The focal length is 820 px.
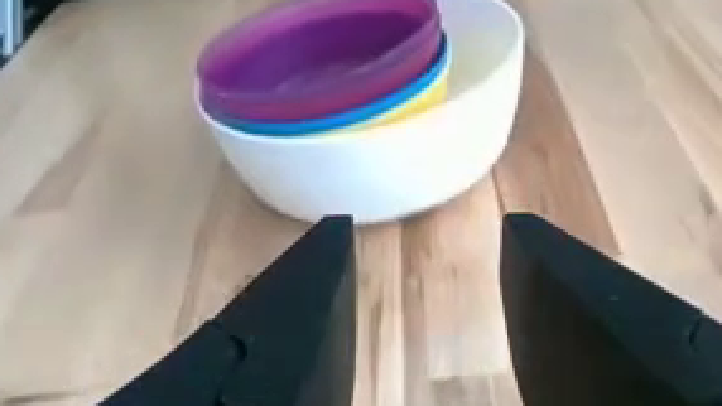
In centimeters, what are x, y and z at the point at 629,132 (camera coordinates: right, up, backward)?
(12.9, 3.4, -39.2)

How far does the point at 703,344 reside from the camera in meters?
0.071

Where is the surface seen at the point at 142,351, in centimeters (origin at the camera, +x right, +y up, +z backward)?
(-8.8, -5.9, -33.7)

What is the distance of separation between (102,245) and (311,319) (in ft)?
1.154

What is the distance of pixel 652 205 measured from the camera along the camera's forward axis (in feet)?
1.130

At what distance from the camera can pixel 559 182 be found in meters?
0.370

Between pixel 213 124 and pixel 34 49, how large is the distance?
378 millimetres

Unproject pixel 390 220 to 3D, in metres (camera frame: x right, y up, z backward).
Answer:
(0.013, -0.007, -0.373)

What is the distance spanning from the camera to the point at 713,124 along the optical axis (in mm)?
382

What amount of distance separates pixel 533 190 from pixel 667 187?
5.7 cm

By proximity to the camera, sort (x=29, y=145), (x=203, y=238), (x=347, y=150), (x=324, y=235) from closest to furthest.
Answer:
1. (x=324, y=235)
2. (x=347, y=150)
3. (x=203, y=238)
4. (x=29, y=145)

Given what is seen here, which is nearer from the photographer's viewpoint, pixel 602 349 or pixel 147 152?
pixel 602 349

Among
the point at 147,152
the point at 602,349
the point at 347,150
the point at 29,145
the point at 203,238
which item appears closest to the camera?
the point at 602,349

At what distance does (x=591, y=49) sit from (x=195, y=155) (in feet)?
0.768

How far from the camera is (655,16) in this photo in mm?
484

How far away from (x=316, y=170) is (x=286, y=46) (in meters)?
0.109

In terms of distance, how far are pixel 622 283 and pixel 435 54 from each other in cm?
28.9

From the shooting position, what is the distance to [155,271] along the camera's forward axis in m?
0.379

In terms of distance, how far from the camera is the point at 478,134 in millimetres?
334

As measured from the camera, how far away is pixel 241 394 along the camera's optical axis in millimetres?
63

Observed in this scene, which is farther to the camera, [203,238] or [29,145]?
[29,145]

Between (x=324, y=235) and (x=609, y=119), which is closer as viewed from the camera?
(x=324, y=235)

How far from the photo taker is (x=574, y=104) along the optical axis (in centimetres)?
42.0
